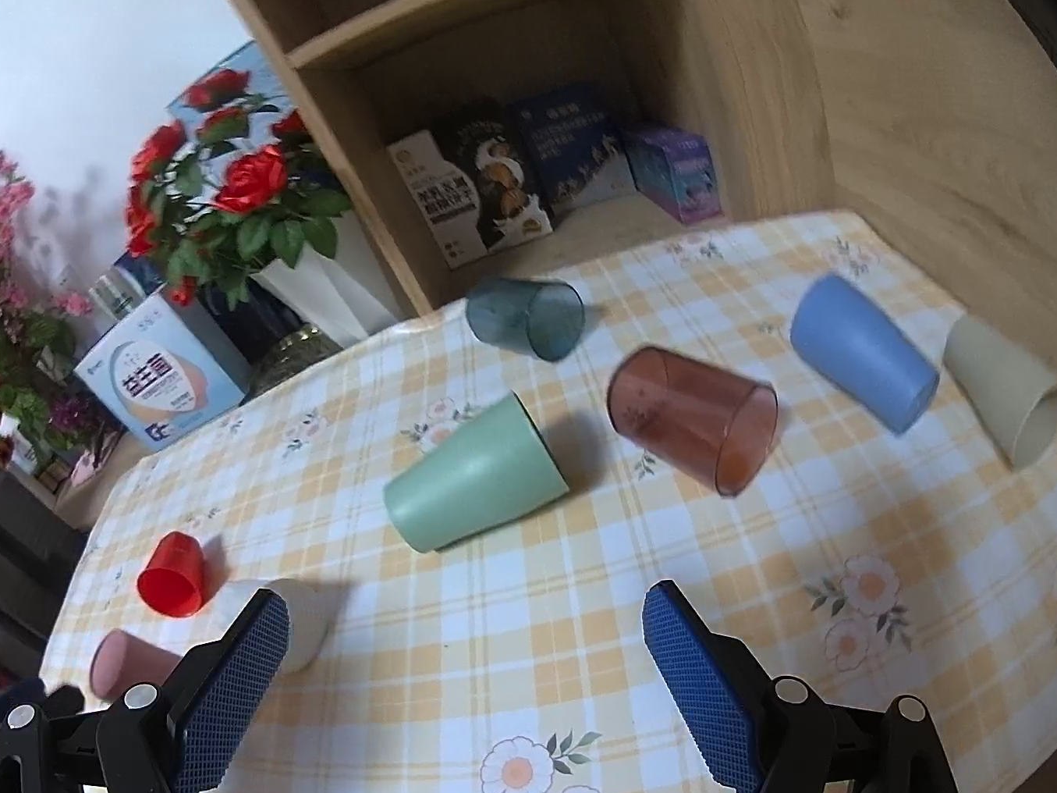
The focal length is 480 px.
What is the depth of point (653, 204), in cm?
61.1
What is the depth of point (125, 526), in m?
0.59
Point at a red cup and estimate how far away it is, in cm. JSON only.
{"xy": [172, 581], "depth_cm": 40.8}
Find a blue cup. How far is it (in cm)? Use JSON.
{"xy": [839, 330], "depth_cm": 23.3}
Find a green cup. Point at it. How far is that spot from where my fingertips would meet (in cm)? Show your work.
Where the fingertips would meet: at (465, 601), depth ≈ 12.9 cm
Green cup: at (492, 471), depth ≈ 28.0 cm
Ahead = object depth - fingertip depth = 28.0 - 12.9 = 15.1 cm
Right of the fingertips ≈ 1.7 cm
Down from the fingertips ≈ -3.4 cm
Distance = √(ahead² + right² + down²) = √(15.1² + 1.7² + (-3.4)²) = 15.6 cm
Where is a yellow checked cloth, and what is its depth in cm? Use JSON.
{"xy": [484, 778], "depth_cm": 21.4}
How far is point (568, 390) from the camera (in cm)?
38.2
